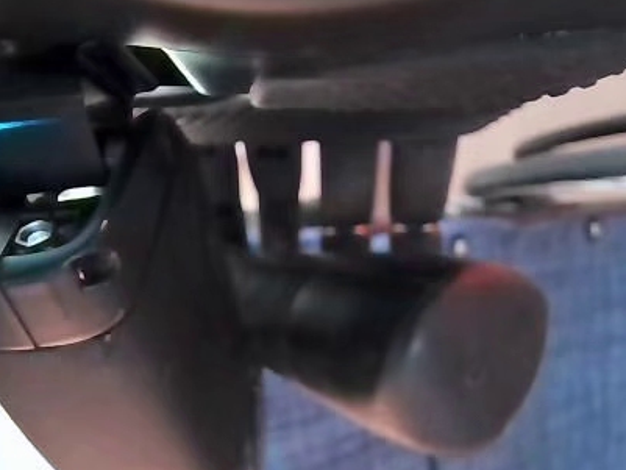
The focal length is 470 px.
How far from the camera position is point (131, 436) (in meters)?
0.071

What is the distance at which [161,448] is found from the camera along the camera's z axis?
7.3cm

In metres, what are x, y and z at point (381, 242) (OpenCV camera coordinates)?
(0.017, 0.002, 0.120)

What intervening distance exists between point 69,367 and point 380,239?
0.080 meters

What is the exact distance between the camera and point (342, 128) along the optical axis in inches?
3.86

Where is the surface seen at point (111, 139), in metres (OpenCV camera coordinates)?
(-0.026, -0.012, 0.061)

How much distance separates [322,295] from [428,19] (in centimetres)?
5.2

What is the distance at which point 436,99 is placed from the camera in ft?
0.237

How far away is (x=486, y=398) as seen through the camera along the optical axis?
0.282 feet

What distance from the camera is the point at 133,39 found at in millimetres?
51

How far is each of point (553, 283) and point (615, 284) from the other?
73 mm

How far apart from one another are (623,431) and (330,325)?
39.8 cm

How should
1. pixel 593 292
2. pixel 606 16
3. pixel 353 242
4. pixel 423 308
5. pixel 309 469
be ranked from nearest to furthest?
1. pixel 606 16
2. pixel 423 308
3. pixel 353 242
4. pixel 309 469
5. pixel 593 292

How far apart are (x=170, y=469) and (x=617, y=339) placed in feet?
1.308

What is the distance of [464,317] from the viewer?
0.268 ft

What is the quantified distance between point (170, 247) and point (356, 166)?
6.4 cm

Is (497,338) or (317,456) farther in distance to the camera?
(317,456)

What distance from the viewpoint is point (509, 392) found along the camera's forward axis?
89 millimetres

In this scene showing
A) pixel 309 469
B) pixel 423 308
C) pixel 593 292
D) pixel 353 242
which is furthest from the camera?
pixel 593 292

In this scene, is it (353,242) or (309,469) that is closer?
(353,242)

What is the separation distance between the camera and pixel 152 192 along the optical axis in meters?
0.061

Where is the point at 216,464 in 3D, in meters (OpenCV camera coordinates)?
(-0.018, 0.042, 0.080)

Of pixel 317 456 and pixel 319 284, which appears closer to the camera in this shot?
pixel 319 284
